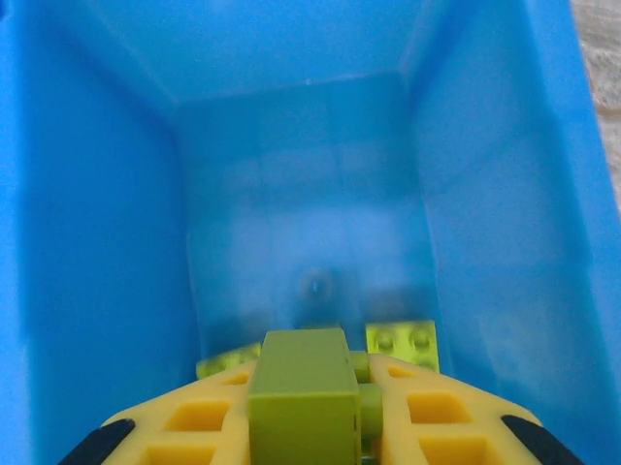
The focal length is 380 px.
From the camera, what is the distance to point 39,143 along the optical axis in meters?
0.102

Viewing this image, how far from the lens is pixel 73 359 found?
0.334 ft

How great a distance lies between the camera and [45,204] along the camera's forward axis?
0.331ft

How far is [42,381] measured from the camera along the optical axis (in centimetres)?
9.1

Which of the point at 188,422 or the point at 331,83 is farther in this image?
the point at 331,83

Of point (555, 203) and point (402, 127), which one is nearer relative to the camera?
point (555, 203)

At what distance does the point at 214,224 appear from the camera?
19.9 centimetres

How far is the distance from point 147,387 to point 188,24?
138mm

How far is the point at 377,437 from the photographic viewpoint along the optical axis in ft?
0.211

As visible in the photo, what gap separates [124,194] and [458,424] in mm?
132

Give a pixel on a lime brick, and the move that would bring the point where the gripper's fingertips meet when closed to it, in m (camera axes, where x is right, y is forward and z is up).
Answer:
(301, 387), offset (-0.003, -0.030, 0.010)

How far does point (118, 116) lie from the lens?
0.474 feet

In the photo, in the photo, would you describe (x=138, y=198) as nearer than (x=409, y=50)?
Yes

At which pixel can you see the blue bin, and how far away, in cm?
(97, 242), 12.0 cm

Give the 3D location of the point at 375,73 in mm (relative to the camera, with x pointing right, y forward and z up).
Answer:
(33, 197, 83)

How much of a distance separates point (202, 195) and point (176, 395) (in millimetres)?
142

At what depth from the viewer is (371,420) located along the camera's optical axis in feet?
0.214

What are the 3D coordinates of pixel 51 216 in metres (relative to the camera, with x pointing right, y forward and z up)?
(-0.071, 0.102, 0.005)

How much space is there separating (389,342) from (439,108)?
104 mm
